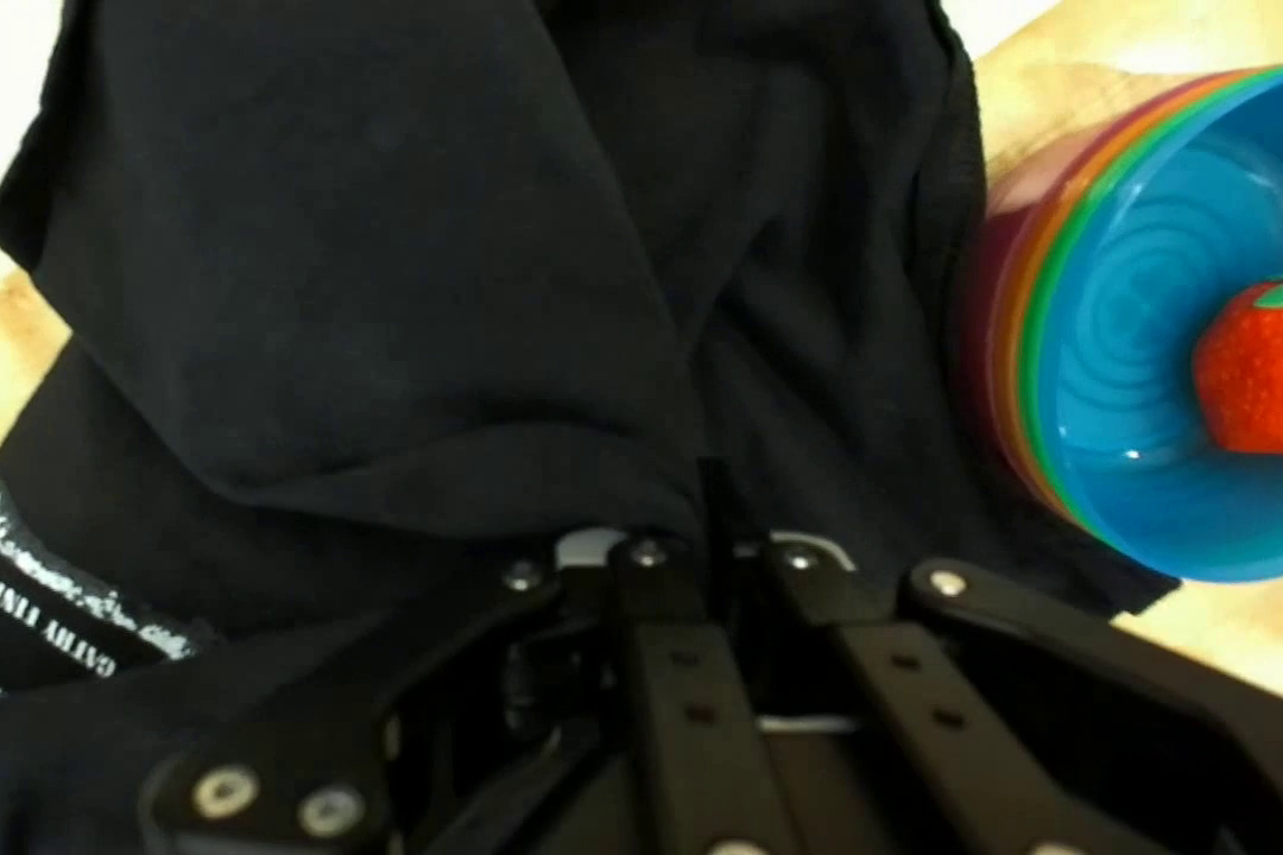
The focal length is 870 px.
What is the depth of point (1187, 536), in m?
0.231
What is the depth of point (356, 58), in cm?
17.3
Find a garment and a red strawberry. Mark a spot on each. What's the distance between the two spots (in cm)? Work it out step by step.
Garment: pixel (472, 257), depth ≈ 17.2 cm
Red strawberry: pixel (1238, 354), depth ≈ 24.2 cm
Offset across the image ≈ 20.9 cm
Depth offset = 24.2 - 17.2 = 7.0 cm
Straight-line distance = √(offset across the image² + depth offset²) = √(20.9² + 7.0²) = 22.0 cm
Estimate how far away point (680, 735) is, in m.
0.083
